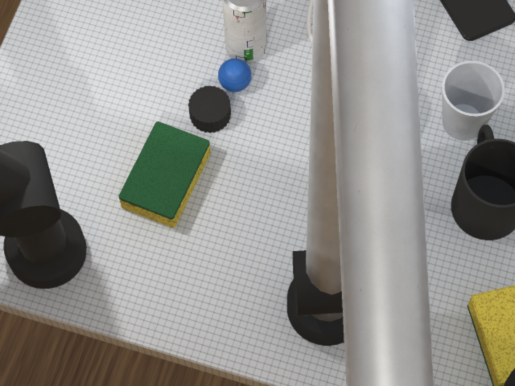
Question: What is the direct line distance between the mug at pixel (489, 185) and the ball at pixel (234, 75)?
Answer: 34 cm

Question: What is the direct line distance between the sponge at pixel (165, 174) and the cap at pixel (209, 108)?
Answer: 11 cm

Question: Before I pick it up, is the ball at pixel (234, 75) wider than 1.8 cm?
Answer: yep

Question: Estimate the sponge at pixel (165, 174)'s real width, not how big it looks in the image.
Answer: 8 cm

